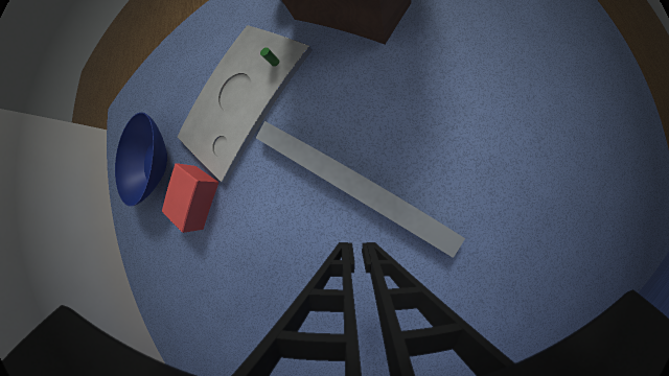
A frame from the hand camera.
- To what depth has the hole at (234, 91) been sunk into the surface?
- 3 mm
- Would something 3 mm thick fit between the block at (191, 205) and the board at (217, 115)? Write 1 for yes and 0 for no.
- 1
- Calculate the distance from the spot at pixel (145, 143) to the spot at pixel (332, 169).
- 318 mm
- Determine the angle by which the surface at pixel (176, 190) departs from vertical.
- 90°
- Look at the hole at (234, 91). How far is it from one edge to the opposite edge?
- 50 mm
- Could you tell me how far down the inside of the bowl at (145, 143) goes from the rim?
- 44 mm
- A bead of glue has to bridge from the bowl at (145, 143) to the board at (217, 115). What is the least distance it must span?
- 22 mm
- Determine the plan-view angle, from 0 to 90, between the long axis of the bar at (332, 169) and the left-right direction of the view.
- 31°
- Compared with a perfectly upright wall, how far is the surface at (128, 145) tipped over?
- 32°
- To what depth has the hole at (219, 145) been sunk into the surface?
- 3 mm
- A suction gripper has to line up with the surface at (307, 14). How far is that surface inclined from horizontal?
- 90°
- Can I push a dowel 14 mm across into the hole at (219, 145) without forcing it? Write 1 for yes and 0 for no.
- 1
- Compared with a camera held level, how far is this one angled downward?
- 76°
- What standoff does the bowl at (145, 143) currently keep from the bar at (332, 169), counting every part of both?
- 143 mm
